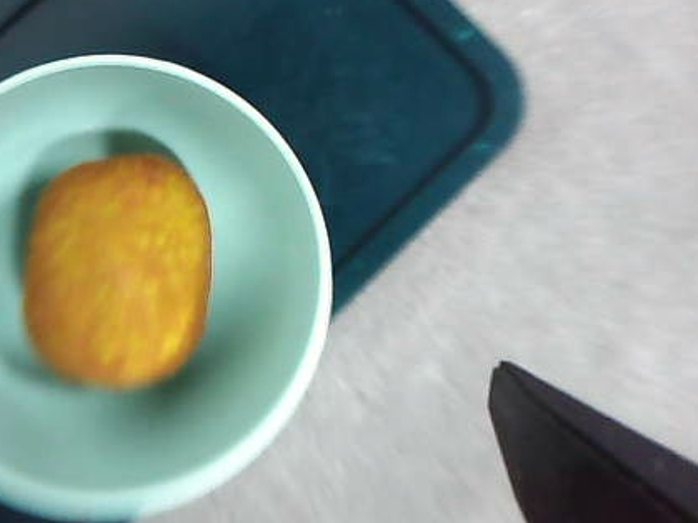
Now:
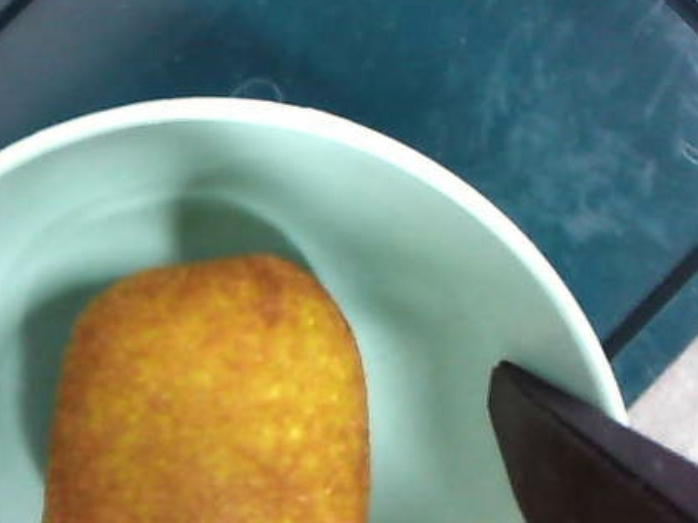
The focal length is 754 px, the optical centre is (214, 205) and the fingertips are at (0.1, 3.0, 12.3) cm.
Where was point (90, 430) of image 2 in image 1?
[47, 240]
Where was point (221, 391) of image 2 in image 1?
[120, 217]
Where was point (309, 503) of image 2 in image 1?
[167, 278]
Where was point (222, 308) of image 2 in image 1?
[124, 176]
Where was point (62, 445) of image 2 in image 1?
[32, 251]
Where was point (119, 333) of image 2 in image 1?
[66, 188]
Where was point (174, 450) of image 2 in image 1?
[92, 246]
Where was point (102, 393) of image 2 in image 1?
[56, 218]
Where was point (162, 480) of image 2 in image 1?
[85, 262]
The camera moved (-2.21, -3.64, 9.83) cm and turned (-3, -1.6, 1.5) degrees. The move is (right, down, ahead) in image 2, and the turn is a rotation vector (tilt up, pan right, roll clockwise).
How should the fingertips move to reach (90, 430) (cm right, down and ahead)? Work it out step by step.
Match in image 1: (47, 240)
Lens distortion: small
Corrected for the turn = (47, 240) rotated by (3, 1.6, -1.5) degrees = (70, 204)
Disparity in y = 204 - 430 = -226 px
Pixels from centre = 204 - 205 = -1 px
Depth = (focal length * move down - pixels from centre * move ahead) / disparity = (754 * (-3.64) - (-1) * 9.83) / (-226) = (-2744.56 - (-9.83)) / (-226) = -2734.73 / (-226) = 12.1 cm
Right of the camera = (x - centre x) * depth / focal length = (90 - 214) * 12.1 / 754 = -2.0 cm
Down from the camera = (y - centre y) * depth / focal length = (430 - 205) * 12.1 / 754 = 3.6 cm
From the fingertips = (right, down, depth) - fingertips = (-2.0, 3.6, 12.1) - (0.1, 3.0, 12.3) = (-2.1, 0.6, -0.2) cm
Is that point where the fingertips would close? maybe
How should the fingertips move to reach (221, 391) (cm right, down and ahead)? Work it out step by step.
Match in image 1: (120, 217)
Lens distortion: small
Corrected for the turn = (120, 217) rotated by (3, 1.6, -1.5) degrees = (141, 180)
Disparity in y = 180 - 391 = -211 px
Pixels from centre = 180 - 205 = -25 px
Depth = (focal length * move down - pixels from centre * move ahead) / disparity = (754 * (-3.64) - (-25) * 9.83) / (-211) = (-2744.56 - (-245.75)) / (-211) = -2498.81 / (-211) = 11.8 cm
Right of the camera = (x - centre x) * depth / focal length = (221 - 214) * 11.8 / 754 = 0.1 cm
Down from the camera = (y - centre y) * depth / focal length = (391 - 205) * 11.8 / 754 = 2.9 cm
From the fingertips = (right, down, depth) - fingertips = (0.1, 2.9, 11.8) - (0.1, 3.0, 12.3) = (0.0, -0.1, -0.5) cm
Is that point where the fingertips would close? yes
